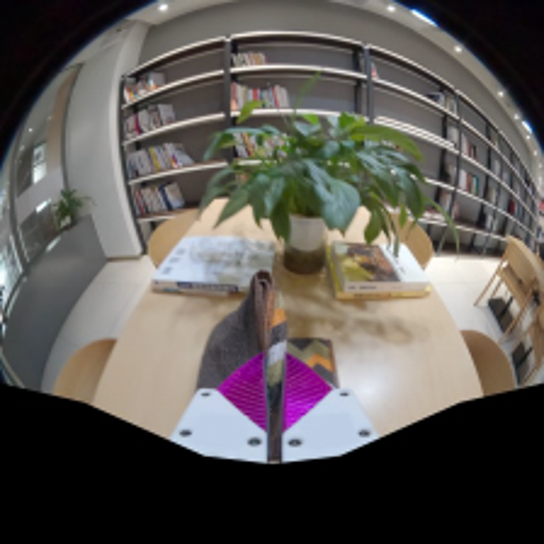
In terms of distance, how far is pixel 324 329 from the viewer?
341mm

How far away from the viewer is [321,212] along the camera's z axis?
232 mm

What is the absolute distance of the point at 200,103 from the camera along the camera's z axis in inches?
52.43

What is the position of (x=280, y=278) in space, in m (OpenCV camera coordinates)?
(0.017, 0.014, 0.454)

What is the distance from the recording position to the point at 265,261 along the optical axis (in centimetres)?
45.3

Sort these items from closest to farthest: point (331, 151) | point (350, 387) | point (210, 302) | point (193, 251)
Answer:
point (350, 387) → point (331, 151) → point (210, 302) → point (193, 251)

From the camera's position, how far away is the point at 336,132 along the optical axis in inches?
13.01

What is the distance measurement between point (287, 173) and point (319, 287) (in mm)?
249

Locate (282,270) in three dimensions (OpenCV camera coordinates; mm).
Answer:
(23, -1, 474)

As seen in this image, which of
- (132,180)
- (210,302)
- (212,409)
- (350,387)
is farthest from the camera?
(132,180)

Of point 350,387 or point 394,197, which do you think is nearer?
point 394,197

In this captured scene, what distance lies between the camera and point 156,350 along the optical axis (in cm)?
30.4

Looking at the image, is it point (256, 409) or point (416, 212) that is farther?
point (416, 212)

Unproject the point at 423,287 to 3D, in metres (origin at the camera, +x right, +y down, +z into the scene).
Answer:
(0.324, 0.035, 0.369)

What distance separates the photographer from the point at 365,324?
13.43 inches

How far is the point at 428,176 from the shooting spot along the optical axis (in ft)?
5.050

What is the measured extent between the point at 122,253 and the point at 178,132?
139.3 centimetres

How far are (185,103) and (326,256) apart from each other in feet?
6.301

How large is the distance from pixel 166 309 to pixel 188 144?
182.7cm

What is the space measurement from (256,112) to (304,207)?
53.22 inches

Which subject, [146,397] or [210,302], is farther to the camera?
[210,302]

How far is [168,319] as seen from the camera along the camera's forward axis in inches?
14.26

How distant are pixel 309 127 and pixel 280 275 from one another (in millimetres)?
306
